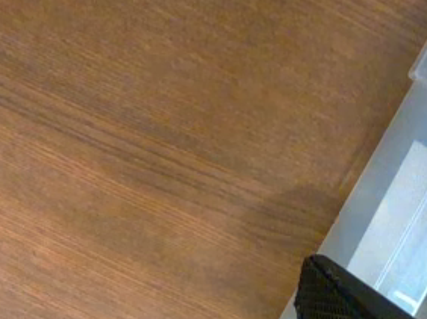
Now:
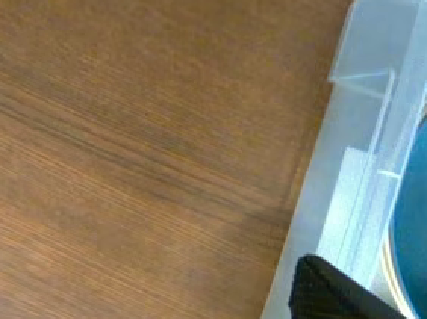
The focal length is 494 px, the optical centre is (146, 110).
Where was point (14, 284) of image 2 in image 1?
[18, 277]
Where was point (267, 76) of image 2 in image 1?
[266, 71]
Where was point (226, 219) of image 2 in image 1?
[227, 212]
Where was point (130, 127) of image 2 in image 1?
[132, 121]
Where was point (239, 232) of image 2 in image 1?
[240, 224]
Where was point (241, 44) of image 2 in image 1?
[241, 39]
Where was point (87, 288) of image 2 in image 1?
[89, 280]
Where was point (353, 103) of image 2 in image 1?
moved
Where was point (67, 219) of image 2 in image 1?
[69, 212]
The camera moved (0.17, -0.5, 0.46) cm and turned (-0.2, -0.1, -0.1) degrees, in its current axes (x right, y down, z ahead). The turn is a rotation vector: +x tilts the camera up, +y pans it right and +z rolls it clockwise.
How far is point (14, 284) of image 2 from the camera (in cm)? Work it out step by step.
In image 1: (18, 277)
Lens distortion: small
With the camera's turn undone = (18, 277) rotated by (0.2, 0.1, 0.1) degrees = (19, 275)
Parallax in y = 275 - 284 = -9 px, too small to triangulate
Depth by eye ≈ 33.1 cm
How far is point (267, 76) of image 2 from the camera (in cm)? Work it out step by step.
In image 1: (266, 71)
Lens distortion: small
With the camera's turn undone = (266, 71) rotated by (0.2, 0.1, 0.1) degrees = (267, 69)
Parallax in y = 69 - 76 = -7 px, too small to triangulate
Depth by eye ≈ 35.0 cm
